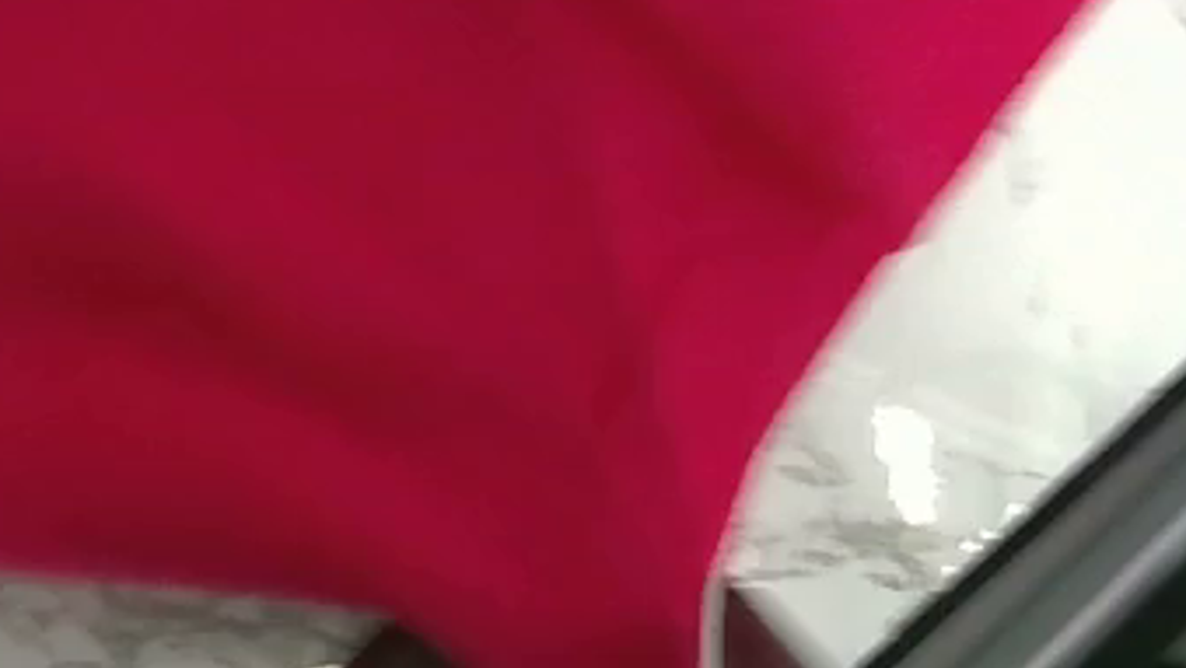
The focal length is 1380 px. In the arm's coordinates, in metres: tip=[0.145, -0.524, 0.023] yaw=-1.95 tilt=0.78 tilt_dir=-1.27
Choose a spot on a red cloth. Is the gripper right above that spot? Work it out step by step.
Red cloth: at (295, 103)
Spot straight below the gripper: (546, 613)
Gap right in the image ~ -0.023 m
Gap up in the image ~ 0.058 m
Image right, in the arm's axes = (cos(yaw), sin(yaw)) = (cos(-1.95), sin(-1.95)) = (-0.370, -0.929)
Image up, in the arm's axes = (-sin(yaw), cos(yaw)) = (0.929, -0.370)
Move = gap right * image right + gap up * image up = -0.023 * (-0.370, -0.929) + 0.058 * (0.929, -0.370) = (0.062, 0.000) m
New position = tip + move = (0.145, -0.524) + (0.062, 0.000) = (0.207, -0.524) m
Distance to move = sqrt(0.062**2 + 0.000**2) = 0.062 m
Lined up (within 0.02 m)? 0.062 >= 0.02, so no
